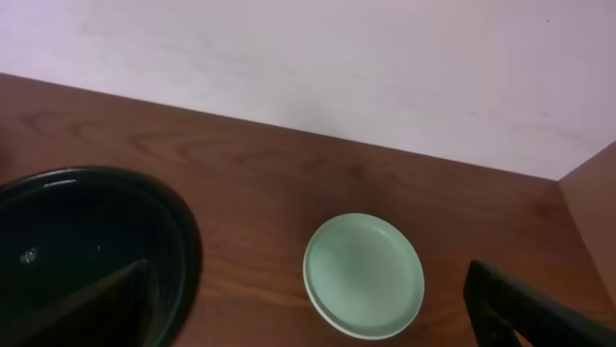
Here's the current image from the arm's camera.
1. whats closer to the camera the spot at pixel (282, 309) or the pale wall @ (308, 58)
The spot at pixel (282, 309) is closer.
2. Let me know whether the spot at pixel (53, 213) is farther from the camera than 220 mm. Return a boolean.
true
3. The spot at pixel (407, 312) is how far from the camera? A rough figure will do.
About 46 cm.
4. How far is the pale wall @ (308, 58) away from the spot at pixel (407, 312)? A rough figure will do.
Around 43 cm, point to point.
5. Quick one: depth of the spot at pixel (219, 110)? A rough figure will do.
It's 64 cm away.
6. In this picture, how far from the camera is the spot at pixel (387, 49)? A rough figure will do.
That's 49 cm.
